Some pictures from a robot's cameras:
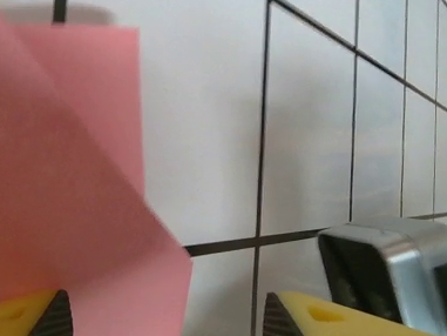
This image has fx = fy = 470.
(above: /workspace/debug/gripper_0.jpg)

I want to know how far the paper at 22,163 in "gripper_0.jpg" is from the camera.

about 9.5 centimeters

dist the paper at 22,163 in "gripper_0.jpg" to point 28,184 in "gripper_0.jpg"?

about 0.5 centimeters

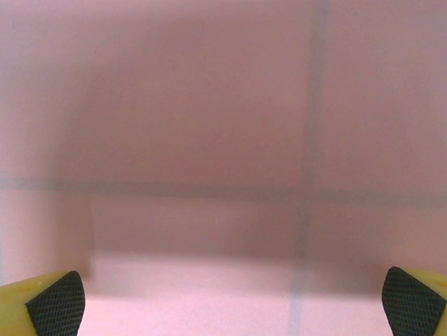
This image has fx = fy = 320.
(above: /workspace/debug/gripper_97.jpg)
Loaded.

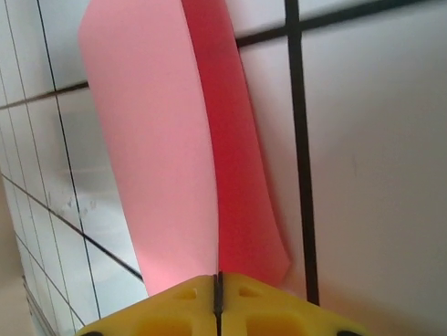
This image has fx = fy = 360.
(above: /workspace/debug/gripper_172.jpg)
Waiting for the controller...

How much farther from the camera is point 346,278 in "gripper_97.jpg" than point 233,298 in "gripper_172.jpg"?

2.4 centimeters

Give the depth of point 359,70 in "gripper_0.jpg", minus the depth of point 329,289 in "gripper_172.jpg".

19.0 centimeters

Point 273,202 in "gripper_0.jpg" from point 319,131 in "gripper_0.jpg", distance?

about 5.4 centimeters

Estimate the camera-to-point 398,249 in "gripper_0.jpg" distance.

about 13.5 centimeters

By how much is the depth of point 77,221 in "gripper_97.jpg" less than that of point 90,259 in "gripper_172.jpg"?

15.3 centimeters

